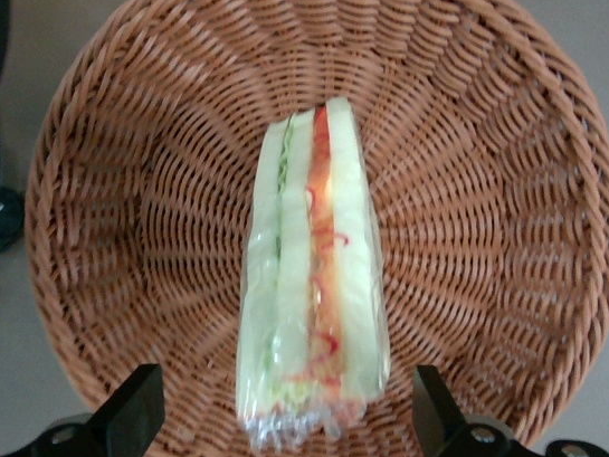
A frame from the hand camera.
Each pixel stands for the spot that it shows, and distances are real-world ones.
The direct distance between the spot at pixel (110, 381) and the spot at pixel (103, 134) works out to 133 millimetres.
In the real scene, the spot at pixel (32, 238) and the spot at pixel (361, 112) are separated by 184 millimetres, point to point.
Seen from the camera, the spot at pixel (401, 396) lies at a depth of 253 millimetres.
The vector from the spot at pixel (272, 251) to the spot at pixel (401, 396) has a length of 139 millimetres.
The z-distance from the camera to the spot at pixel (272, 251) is 173 millimetres.
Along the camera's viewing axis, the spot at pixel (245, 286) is 174 millimetres out.
